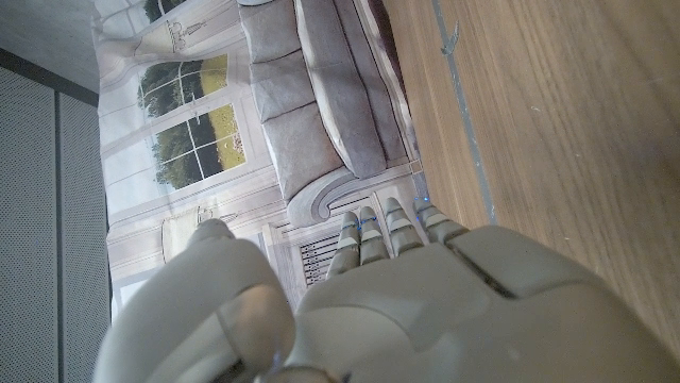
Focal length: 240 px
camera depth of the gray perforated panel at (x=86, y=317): 42.4 inches
